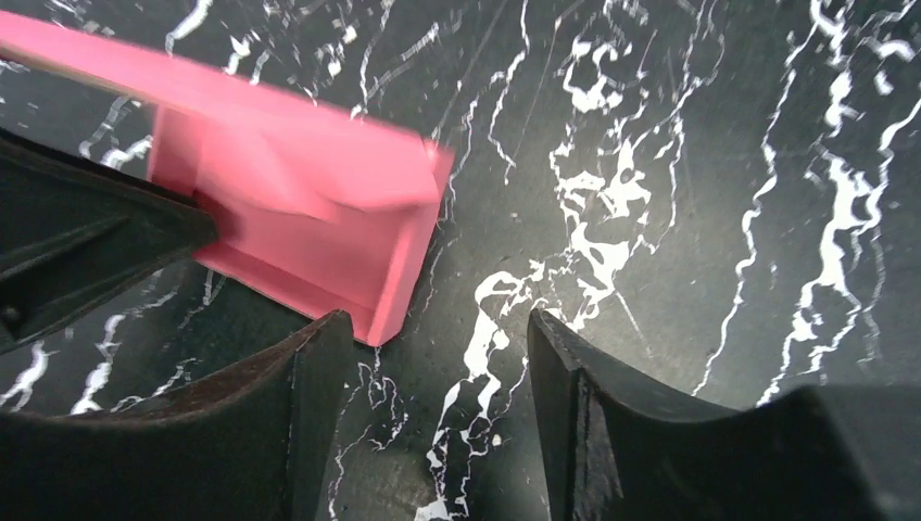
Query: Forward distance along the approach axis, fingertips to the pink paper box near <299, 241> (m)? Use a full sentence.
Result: The fingertips would draw even with the pink paper box near <299, 241> after a forward move of 0.057 m.
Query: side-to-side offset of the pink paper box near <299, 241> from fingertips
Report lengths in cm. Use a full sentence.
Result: The left/right displacement of the pink paper box near <299, 241> relative to the tool tip is 6.2 cm to the left.
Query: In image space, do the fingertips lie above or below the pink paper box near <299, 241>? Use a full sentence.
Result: The fingertips appear below the pink paper box near <299, 241> in the camera image.
